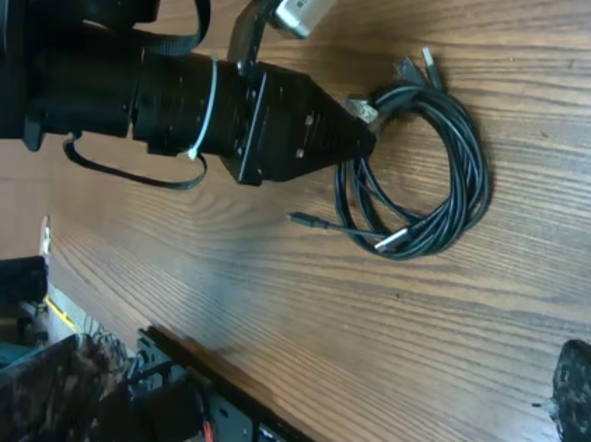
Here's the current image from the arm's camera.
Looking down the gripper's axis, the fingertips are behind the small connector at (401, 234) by 22.7 cm.
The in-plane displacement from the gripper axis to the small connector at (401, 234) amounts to 4.7 cm to the right and 9.7 cm down.
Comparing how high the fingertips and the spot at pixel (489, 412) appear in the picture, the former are higher.
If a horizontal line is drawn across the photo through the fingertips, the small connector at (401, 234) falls above it.
